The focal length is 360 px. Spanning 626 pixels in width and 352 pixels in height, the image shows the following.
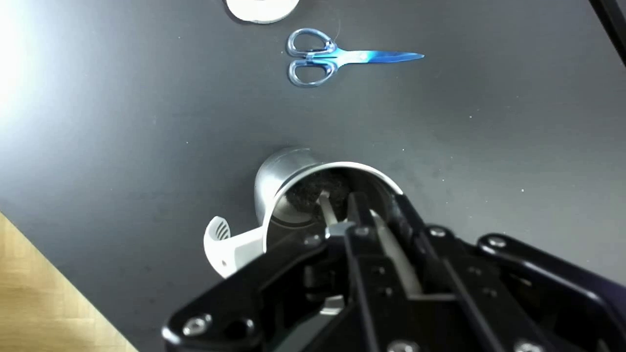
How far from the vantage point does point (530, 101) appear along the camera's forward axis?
45.5 cm

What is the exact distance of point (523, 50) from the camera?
0.447 meters

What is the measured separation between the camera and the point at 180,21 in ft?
1.261

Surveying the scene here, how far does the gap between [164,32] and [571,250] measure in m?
0.576

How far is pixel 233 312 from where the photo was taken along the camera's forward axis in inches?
3.45

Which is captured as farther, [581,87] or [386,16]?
[581,87]

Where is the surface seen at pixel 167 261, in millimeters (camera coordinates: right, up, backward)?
(-167, -96, -408)

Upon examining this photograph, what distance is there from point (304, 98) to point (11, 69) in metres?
0.302

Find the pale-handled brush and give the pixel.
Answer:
(327, 207)

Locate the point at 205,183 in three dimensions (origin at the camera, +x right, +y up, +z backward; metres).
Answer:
(-0.123, -0.006, -0.405)

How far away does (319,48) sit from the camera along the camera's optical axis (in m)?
0.407

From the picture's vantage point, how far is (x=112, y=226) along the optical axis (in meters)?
0.395

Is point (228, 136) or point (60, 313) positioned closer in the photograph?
point (228, 136)

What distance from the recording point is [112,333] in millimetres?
1140

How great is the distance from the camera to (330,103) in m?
0.417

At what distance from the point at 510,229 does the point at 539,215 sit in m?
0.044

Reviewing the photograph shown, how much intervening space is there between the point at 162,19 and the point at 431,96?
315 mm

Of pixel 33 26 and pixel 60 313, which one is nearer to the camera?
pixel 33 26
